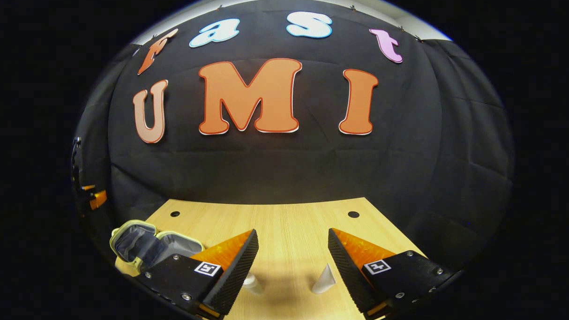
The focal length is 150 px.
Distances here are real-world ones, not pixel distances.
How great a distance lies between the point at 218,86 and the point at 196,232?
0.609 metres

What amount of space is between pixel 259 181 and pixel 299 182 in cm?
16.3

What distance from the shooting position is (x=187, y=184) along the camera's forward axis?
1.903ft

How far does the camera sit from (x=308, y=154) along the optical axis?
554mm

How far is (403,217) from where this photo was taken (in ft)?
1.847

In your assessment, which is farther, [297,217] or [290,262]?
[297,217]

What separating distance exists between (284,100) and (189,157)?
43.4 cm

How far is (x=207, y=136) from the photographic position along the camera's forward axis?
490mm

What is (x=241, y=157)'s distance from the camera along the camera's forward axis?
21.24 inches

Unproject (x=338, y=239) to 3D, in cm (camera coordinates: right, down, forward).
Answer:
(4.9, 8.2, 11.3)

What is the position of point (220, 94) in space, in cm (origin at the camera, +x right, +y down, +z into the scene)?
(-21.6, -24.9, 42.8)

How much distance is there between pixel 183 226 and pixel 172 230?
0.201ft

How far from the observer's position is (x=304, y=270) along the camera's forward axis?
0.317 meters

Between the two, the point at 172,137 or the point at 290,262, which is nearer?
the point at 290,262

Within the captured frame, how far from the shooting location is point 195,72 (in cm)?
37.9

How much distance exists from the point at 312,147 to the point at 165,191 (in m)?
0.767

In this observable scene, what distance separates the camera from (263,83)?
42.7cm

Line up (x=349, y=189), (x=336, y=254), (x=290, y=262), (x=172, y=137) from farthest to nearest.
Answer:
1. (x=349, y=189)
2. (x=172, y=137)
3. (x=290, y=262)
4. (x=336, y=254)

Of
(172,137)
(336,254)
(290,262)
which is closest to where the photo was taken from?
(336,254)

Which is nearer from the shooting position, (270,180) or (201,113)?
(201,113)

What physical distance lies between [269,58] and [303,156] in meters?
0.421

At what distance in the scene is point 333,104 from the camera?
47.7 centimetres

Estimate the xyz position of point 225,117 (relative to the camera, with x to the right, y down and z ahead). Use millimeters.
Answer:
(-200, -164, 467)
